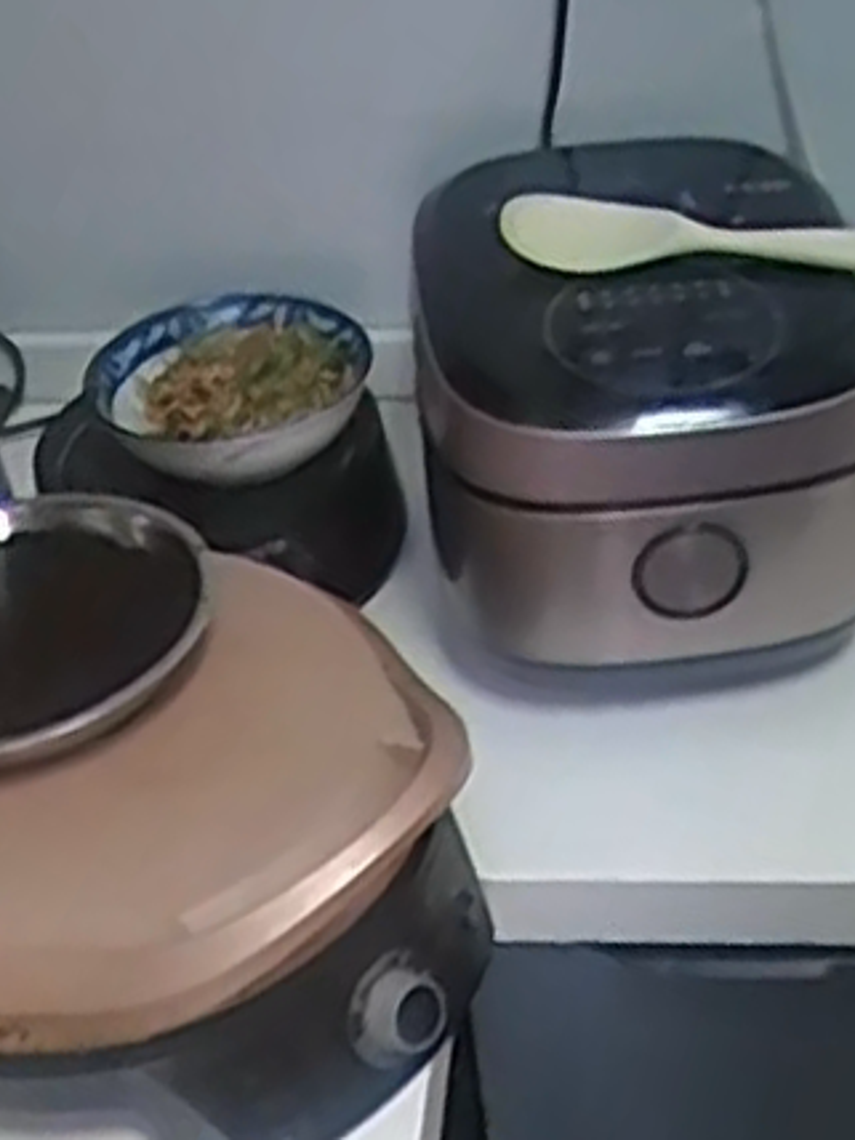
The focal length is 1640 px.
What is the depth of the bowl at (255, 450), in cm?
100.9
